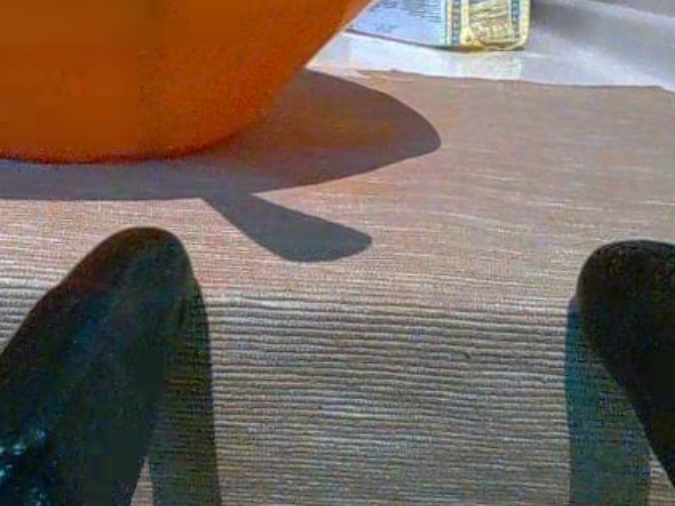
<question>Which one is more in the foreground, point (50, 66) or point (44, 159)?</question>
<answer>The closer one is point (50, 66).</answer>
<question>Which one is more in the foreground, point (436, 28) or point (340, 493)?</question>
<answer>The closer one is point (340, 493).</answer>
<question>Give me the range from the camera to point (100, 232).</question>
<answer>It's about 12.8cm away.</answer>
